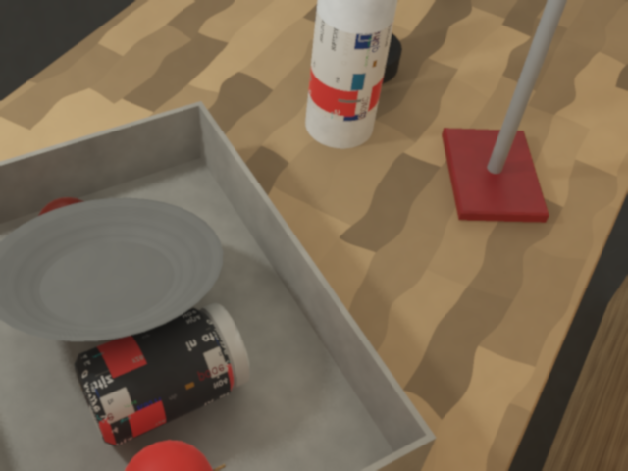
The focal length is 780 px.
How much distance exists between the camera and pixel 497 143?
0.80 meters

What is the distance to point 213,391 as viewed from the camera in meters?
0.60

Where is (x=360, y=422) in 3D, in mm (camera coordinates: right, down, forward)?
(38, 154, 646)

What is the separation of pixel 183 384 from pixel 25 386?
15.0 cm

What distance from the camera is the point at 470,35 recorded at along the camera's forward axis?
3.298 ft

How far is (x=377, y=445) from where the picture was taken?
0.63 metres

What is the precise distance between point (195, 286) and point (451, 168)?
1.112 feet

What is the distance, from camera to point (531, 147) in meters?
0.88

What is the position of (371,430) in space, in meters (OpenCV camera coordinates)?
(0.047, 0.160, 0.643)

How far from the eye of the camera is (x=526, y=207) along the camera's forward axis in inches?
31.51

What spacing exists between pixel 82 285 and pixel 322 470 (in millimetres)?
242

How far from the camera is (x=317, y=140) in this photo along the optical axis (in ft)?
2.81

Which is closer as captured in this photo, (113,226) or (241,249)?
(113,226)

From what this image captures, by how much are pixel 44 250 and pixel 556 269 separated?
0.48 metres

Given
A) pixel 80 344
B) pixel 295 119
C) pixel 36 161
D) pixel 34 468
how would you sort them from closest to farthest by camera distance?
pixel 34 468, pixel 80 344, pixel 36 161, pixel 295 119

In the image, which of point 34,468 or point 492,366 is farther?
point 492,366

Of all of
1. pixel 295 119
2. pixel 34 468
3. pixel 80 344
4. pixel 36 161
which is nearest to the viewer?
pixel 34 468

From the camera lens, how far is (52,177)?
0.74 m

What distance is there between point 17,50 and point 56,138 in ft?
3.99

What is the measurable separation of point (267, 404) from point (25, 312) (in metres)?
0.21

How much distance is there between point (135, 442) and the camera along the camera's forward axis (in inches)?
24.39

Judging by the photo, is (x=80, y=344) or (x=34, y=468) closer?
(x=34, y=468)

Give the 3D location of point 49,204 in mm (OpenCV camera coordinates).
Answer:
(-236, -28, 699)
